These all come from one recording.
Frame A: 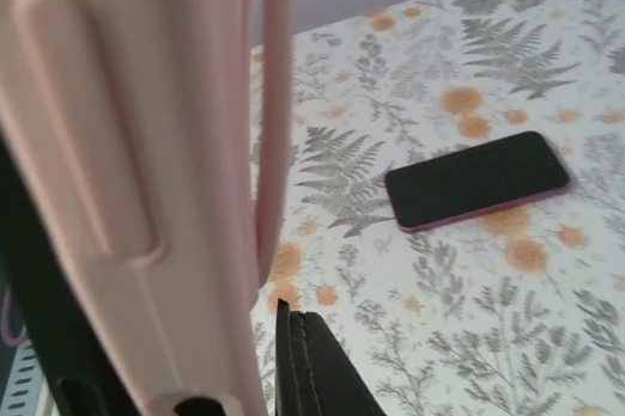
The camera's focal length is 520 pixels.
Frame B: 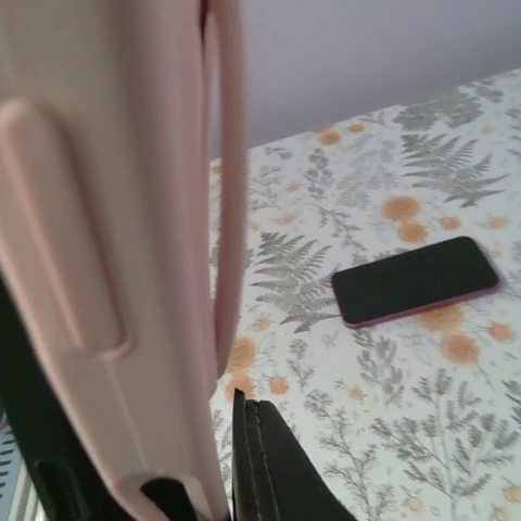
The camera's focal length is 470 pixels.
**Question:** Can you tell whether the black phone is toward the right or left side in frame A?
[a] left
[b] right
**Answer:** [b]

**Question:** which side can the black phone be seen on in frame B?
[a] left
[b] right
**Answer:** [b]

